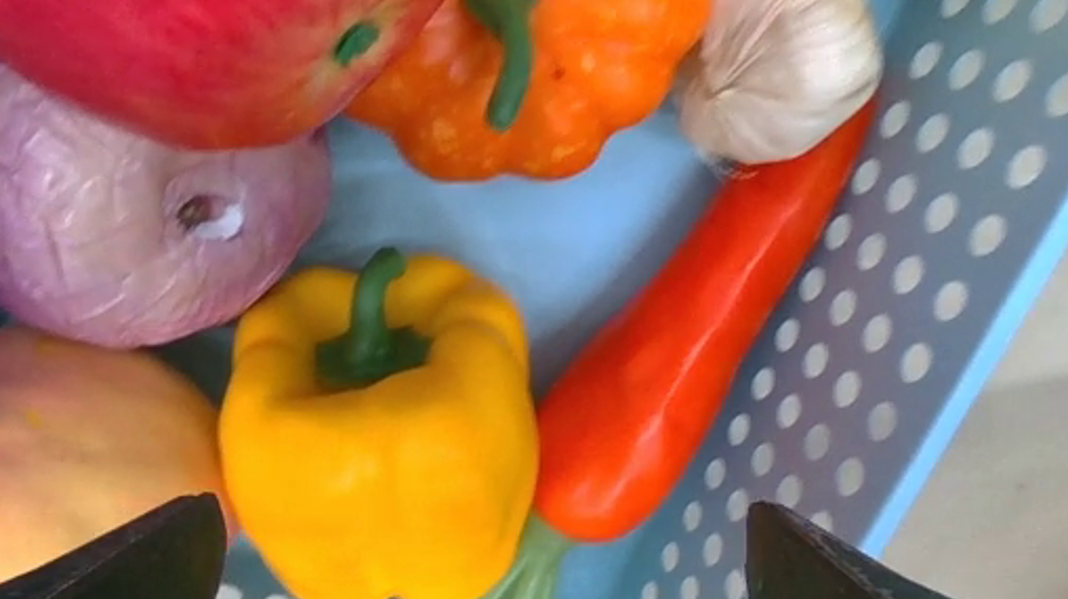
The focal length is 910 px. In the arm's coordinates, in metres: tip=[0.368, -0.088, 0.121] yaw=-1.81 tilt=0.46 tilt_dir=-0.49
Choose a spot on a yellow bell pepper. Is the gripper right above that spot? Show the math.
Yellow bell pepper: at (375, 415)
Going straight down, the gripper lands at: (466, 410)
Error right in the image ≈ -0.018 m
Error up in the image ≈ 0.000 m
Image right, in the arm's axes = (cos(yaw), sin(yaw)) = (cos(-1.81), sin(-1.81)) = (-0.237, -0.972)
Image up, in the arm's axes = (-sin(yaw), cos(yaw)) = (0.972, -0.237)
Move = error right × image right + error up × image up = -0.018 × (-0.237, -0.972) + 0.000 × (0.972, -0.237) = (0.004, 0.017) m
Goal = tip + move = (0.368, -0.088) + (0.004, 0.017) = (0.372, -0.071) m
Distance to move = √(0.004² + 0.017²) = 0.017 m
Lined up (within 0.02 m)? 0.017 < 0.02, so yes
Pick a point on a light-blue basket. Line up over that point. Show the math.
Light-blue basket: at (1037, 36)
Going straight down, the gripper lands at: (466, 410)
Error right in the image ≈ 0.119 m
Error up in the image ≈ 0.072 m
Image right, in the arm's axes = (cos(yaw), sin(yaw)) = (cos(-1.81), sin(-1.81)) = (-0.237, -0.972)
Image up, in the arm's axes = (-sin(yaw), cos(yaw)) = (0.972, -0.237)
Move = error right × image right + error up × image up = 0.119 × (-0.237, -0.972) + 0.072 × (0.972, -0.237) = (0.042, -0.133) m
Goal = tip + move = (0.368, -0.088) + (0.042, -0.133) = (0.410, -0.221) m
Distance to move = √(0.042² + (-0.133)²) = 0.139 m
Already lined up (within 0.02 m)? 0.139 ≥ 0.02, so no
